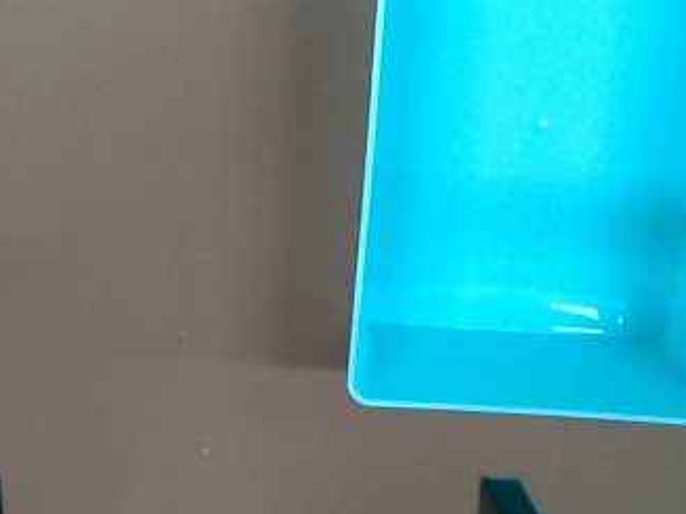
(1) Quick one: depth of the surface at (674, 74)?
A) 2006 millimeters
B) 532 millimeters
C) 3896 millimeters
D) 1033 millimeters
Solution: B
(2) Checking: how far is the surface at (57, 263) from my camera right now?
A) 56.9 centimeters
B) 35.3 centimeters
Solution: A
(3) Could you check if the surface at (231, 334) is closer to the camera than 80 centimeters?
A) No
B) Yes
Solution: B
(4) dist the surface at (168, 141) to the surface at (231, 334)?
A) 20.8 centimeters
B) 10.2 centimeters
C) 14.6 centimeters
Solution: C
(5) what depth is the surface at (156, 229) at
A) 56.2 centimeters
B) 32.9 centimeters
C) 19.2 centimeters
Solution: A
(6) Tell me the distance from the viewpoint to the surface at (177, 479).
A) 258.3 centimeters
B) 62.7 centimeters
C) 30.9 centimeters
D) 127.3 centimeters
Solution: B
